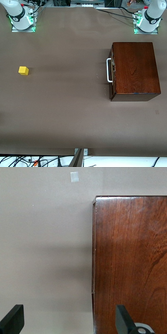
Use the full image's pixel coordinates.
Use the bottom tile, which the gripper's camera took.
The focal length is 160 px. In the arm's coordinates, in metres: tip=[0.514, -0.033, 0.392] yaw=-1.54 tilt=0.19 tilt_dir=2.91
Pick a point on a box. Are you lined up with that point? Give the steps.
Box: pixel (149, 264)
Going straight down, the gripper lands at: (82, 237)
Gap right in the image ≈ 0.155 m
Gap up in the image ≈ -0.023 m
Image right, in the arm's axes = (cos(yaw), sin(yaw)) = (cos(-1.54), sin(-1.54)) = (0.031, -1.000)
Image up, in the arm's axes = (-sin(yaw), cos(yaw)) = (1.000, 0.031)
Move = gap right × image right + gap up × image up = 0.155 × (0.031, -1.000) + (-0.023) × (1.000, 0.031) = (-0.018, -0.156) m
New position = tip + move = (0.514, -0.033) + (-0.018, -0.156) = (0.496, -0.189) m
Distance to move = √((-0.018)² + (-0.156)²) = 0.157 m
Lined up (within 0.02 m)? 0.157 ≥ 0.02, so no
